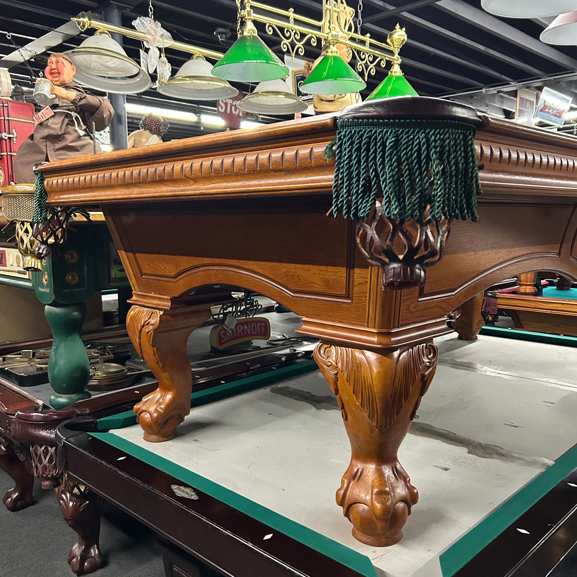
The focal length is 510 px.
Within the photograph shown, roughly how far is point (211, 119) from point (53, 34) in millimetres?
3970

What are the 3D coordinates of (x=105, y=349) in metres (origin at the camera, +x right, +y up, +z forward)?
(-0.83, -0.28, 2.33)

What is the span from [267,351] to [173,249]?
1.50m

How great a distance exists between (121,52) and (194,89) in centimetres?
60

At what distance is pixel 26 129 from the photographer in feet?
8.20

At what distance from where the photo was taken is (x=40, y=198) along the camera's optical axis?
130 centimetres

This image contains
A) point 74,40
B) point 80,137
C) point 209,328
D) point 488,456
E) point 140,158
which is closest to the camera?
point 140,158

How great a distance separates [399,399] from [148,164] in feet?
2.05

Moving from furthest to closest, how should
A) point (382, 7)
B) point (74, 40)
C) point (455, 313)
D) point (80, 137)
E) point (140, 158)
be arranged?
point (74, 40), point (382, 7), point (455, 313), point (80, 137), point (140, 158)

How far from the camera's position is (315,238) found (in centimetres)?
84

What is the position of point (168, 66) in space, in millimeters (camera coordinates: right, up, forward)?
(-802, 1482, 3402)

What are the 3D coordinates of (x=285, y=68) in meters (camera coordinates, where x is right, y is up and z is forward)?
(-0.02, 1.32, 3.07)

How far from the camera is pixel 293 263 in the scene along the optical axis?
89cm

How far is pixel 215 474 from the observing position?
1091 mm

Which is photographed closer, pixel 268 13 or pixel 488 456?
pixel 488 456

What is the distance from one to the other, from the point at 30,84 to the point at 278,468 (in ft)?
26.7

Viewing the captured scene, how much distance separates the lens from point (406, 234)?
25.0 inches

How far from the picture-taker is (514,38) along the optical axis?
18.6 ft

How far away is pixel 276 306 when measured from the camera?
373cm

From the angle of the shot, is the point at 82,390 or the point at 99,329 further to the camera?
the point at 99,329

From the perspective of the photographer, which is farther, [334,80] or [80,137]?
[334,80]

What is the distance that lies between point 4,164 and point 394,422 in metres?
2.36

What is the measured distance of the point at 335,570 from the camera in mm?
726
